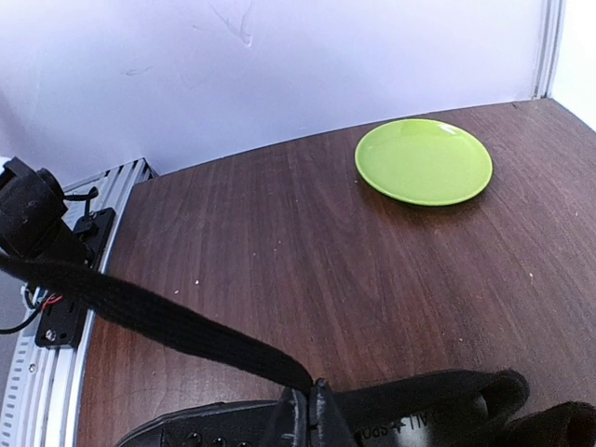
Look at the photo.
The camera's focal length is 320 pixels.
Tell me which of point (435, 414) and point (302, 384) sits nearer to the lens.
point (302, 384)
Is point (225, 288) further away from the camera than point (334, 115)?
no
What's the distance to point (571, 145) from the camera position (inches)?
about 12 in
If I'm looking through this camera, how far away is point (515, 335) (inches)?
about 7 in
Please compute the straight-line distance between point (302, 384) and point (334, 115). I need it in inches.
about 17 in
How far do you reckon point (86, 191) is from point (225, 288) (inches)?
about 14 in
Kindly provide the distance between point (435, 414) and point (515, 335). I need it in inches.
about 4 in
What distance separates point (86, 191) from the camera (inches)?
about 17 in
